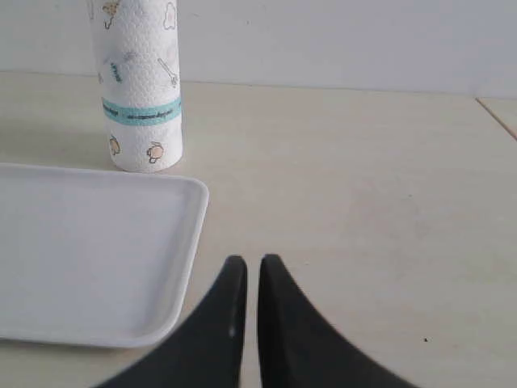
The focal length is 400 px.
Checking: how far is the roll from my camera right now?
Answer: 0.394 m
Checking alignment with the roll: does the arm go left or right?
Answer: Left
